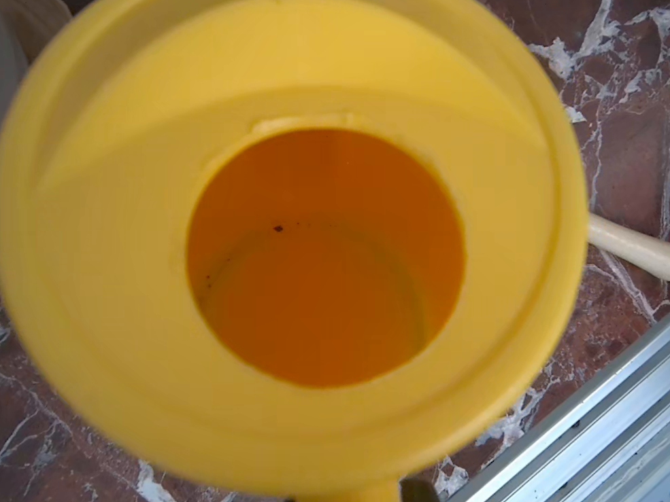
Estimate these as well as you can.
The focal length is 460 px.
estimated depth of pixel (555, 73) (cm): 27
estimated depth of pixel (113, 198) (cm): 6
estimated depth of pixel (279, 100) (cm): 7
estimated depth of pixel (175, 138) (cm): 7
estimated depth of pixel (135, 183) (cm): 6
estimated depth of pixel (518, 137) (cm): 7
